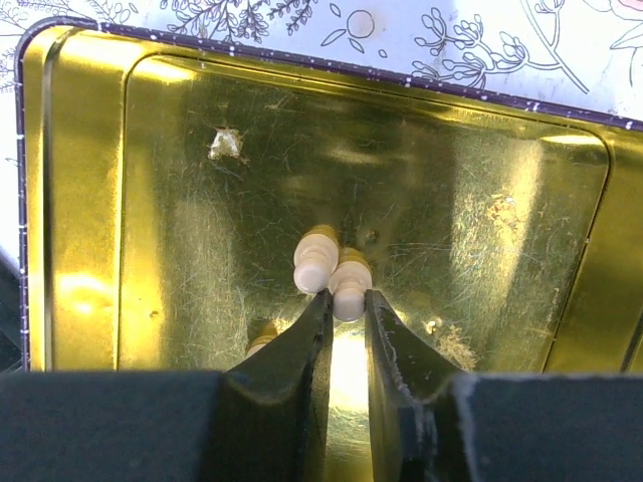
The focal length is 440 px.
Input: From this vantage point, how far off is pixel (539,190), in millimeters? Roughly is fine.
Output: 149 millimetres
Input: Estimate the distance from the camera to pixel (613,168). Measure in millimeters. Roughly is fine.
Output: 142 millimetres
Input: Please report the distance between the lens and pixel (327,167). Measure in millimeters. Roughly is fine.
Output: 153 millimetres
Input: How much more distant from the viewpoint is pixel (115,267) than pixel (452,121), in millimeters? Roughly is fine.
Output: 22 millimetres
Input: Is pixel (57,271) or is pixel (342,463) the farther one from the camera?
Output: Pixel (342,463)
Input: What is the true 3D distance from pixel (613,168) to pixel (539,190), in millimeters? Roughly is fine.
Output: 25 millimetres
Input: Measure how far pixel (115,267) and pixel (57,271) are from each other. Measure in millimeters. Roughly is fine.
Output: 39 millimetres
